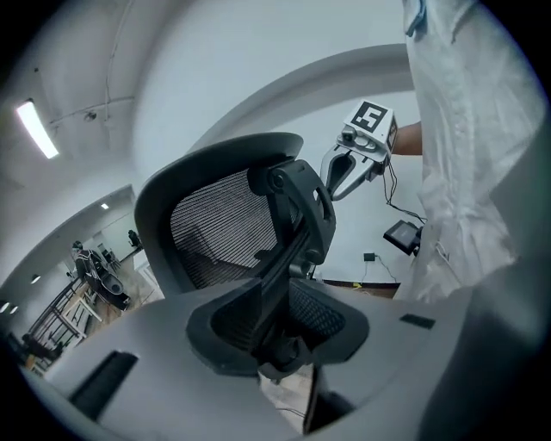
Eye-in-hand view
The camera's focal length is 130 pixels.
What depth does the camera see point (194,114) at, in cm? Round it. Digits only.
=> 73
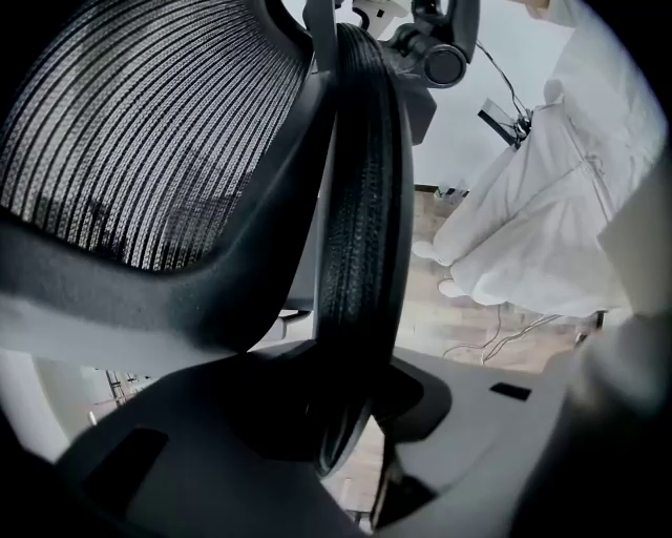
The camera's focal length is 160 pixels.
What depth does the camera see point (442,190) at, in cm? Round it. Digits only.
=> 80
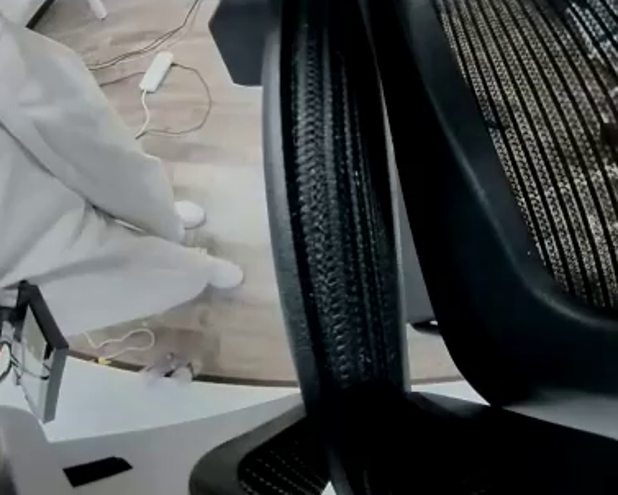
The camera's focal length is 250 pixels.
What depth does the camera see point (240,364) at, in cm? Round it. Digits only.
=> 92
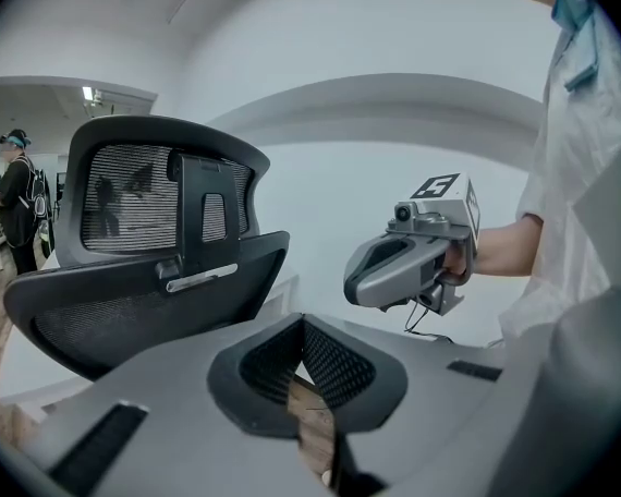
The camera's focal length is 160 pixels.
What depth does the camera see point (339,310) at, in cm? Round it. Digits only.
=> 62
